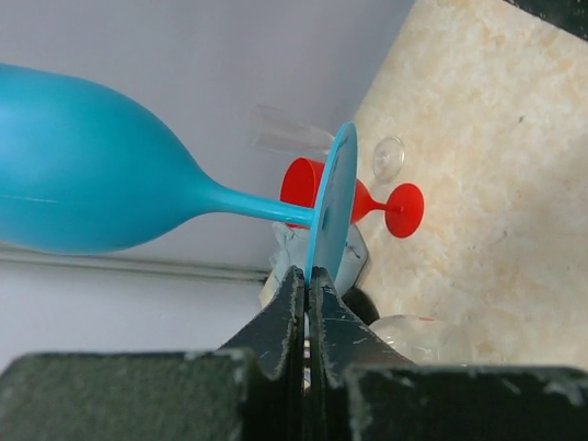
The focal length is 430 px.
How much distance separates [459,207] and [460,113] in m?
0.12

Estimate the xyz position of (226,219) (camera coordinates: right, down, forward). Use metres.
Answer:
(-0.137, -0.002, 0.878)

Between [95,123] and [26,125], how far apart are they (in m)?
0.02

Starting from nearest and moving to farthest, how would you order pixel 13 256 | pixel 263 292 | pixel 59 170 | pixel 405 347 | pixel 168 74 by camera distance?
pixel 59 170, pixel 405 347, pixel 168 74, pixel 13 256, pixel 263 292

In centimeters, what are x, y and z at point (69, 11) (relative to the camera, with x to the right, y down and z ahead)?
(-29.2, -27.3, 56.5)

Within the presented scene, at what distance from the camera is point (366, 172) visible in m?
0.67

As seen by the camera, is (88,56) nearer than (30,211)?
No

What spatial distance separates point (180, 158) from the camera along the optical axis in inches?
6.68

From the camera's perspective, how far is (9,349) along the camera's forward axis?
2.253ft

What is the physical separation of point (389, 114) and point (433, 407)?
64.0 centimetres

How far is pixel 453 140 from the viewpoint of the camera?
511mm

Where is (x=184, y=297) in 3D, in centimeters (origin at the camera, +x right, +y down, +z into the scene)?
(-22.7, 15.9, 89.5)

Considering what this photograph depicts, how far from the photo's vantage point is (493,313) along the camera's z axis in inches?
16.96

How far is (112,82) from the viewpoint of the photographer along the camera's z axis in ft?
2.10

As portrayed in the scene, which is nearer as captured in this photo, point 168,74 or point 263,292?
point 168,74

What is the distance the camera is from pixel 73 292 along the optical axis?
31.70 inches

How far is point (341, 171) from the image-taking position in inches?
6.17

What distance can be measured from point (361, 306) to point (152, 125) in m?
0.48

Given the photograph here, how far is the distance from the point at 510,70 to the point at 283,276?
499 mm

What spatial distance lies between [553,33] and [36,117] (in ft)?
1.51

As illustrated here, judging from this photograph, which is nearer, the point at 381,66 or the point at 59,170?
the point at 59,170

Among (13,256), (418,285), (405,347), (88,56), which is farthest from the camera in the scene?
(13,256)

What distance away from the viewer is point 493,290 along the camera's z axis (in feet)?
1.43
